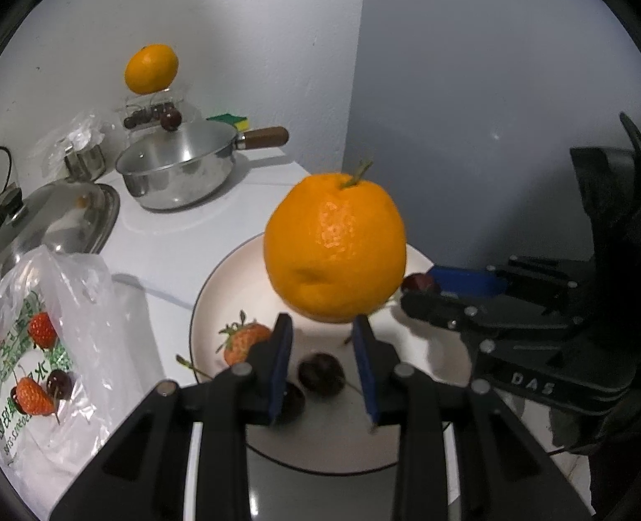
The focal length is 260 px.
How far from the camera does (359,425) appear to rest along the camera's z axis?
0.415 feet

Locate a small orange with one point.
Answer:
(152, 67)

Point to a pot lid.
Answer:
(59, 215)

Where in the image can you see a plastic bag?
[52, 356]

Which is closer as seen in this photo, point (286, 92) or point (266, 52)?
point (266, 52)

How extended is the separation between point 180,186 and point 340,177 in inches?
7.54

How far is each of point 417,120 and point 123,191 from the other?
465 millimetres

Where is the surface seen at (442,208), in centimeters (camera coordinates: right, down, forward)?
(18.8, -8.0, 35.7)

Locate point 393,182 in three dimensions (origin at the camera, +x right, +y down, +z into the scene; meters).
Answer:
(0.128, -0.138, 0.423)

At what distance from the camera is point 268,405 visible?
0.218ft

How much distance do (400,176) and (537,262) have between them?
30.5 cm

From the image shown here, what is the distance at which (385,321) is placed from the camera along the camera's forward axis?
0.180 metres

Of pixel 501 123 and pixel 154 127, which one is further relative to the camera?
pixel 154 127

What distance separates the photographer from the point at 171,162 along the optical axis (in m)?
0.278

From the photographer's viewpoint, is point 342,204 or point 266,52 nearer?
point 342,204

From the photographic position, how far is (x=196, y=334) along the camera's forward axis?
5.31 inches

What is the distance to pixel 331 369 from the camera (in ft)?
0.418

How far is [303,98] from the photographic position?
56.4 centimetres

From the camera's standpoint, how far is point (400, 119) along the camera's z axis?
34.8cm

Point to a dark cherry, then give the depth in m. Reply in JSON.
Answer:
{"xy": [321, 374], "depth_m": 0.125}

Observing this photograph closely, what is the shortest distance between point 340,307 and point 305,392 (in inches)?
2.28

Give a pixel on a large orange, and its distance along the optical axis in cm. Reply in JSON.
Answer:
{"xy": [333, 248], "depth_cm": 12.4}

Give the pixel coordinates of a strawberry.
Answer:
(242, 347)
